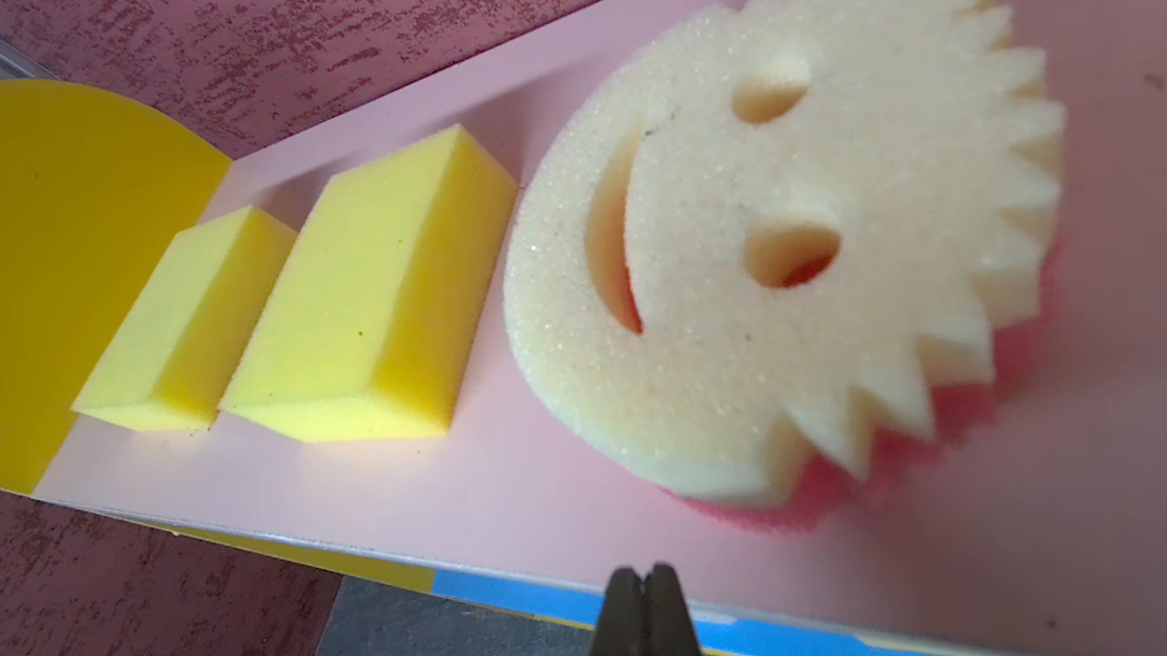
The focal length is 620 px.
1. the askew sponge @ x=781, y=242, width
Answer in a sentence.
A gripper closing on the askew sponge @ x=781, y=242 needs an opening of about 9.3 centimeters.
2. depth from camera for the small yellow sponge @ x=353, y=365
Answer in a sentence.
The camera depth at the small yellow sponge @ x=353, y=365 is 16.4 centimeters.
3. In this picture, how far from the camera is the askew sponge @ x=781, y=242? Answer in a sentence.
From the lens, the askew sponge @ x=781, y=242 is about 10.8 centimeters away.
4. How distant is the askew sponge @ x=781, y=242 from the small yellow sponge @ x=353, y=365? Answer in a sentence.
Going straight from the small yellow sponge @ x=353, y=365 to the askew sponge @ x=781, y=242 covers 11.8 centimeters.
